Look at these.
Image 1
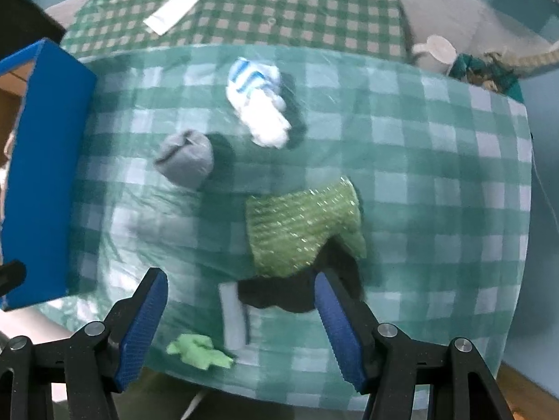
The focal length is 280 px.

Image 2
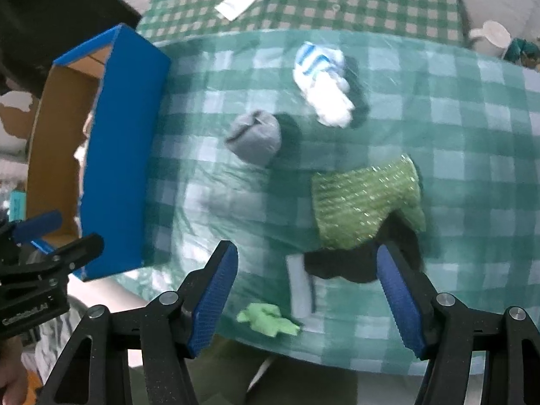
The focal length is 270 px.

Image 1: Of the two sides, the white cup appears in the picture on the right.
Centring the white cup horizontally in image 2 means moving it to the left.
